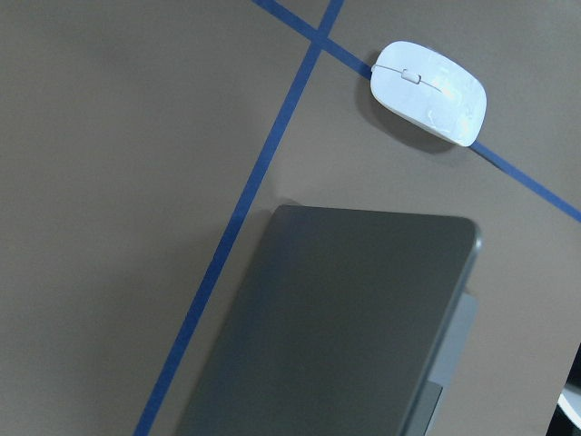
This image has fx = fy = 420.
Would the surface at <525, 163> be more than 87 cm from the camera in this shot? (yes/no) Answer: no
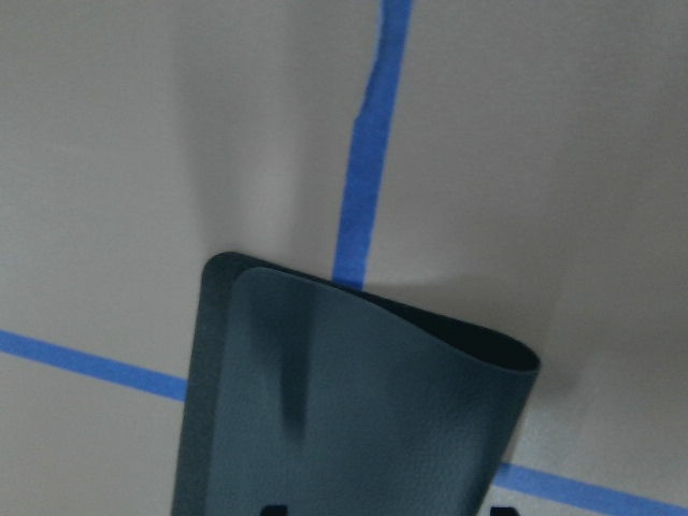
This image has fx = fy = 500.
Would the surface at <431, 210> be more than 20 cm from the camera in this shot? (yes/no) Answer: no
